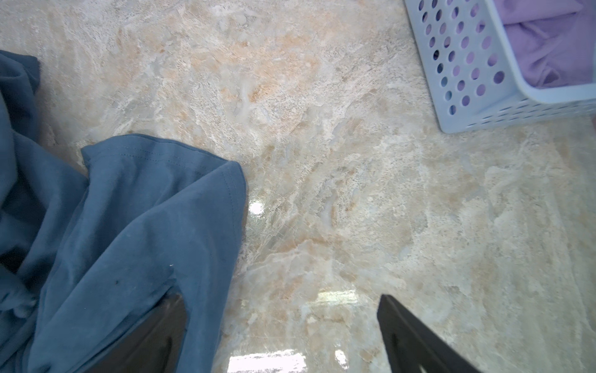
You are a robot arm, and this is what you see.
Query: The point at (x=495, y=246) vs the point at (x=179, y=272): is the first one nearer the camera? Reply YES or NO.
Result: NO
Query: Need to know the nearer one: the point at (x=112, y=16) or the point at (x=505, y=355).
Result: the point at (x=505, y=355)
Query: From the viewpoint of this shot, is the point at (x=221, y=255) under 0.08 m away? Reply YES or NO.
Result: NO
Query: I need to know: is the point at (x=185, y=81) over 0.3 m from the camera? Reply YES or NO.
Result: NO
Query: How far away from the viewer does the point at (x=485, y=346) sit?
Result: 0.193 m
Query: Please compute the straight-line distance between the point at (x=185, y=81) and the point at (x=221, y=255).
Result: 0.183 m
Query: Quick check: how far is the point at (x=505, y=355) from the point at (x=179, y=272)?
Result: 0.298 m
